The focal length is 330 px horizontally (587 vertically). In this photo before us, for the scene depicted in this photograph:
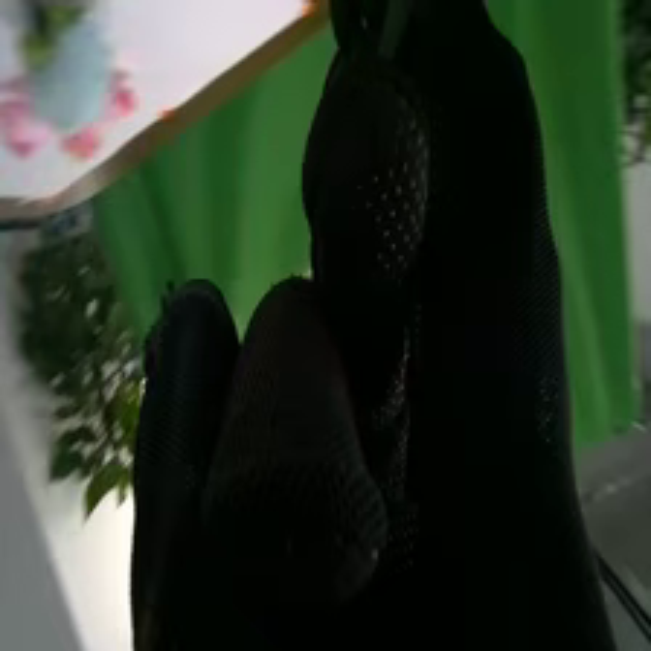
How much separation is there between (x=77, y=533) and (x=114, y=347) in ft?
2.78

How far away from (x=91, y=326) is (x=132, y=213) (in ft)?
5.84

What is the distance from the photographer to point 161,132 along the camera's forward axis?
33.1 centimetres

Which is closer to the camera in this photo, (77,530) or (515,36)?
(515,36)

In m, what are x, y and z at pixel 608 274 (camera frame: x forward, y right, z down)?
(1.213, 1.045, -0.102)

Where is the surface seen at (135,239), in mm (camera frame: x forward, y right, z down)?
(1276, -757, -184)

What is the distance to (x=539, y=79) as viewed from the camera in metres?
1.15

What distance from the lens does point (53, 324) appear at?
2.49m

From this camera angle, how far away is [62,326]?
8.260 ft

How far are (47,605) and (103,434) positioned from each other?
72.5 centimetres

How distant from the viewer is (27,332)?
7.914 ft

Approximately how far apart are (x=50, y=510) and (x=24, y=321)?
2.649ft

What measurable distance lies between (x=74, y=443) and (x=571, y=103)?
332.5 cm

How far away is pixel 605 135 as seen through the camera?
113.6 centimetres

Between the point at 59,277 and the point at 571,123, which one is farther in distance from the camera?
the point at 59,277

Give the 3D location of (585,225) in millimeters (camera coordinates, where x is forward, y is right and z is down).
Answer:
(1197, 945, -203)

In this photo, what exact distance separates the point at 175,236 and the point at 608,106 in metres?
1.59

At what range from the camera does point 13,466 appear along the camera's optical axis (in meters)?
2.24

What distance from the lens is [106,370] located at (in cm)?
266.8

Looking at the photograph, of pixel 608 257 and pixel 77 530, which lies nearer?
pixel 608 257

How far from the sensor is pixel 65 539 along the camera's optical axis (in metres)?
2.45
